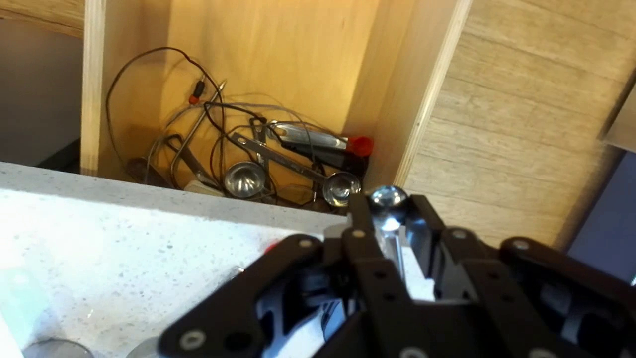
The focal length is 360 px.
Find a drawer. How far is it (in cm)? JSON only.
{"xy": [343, 60], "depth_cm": 37.3}
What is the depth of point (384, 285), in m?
0.093
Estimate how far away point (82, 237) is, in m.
0.239
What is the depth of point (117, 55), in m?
0.287
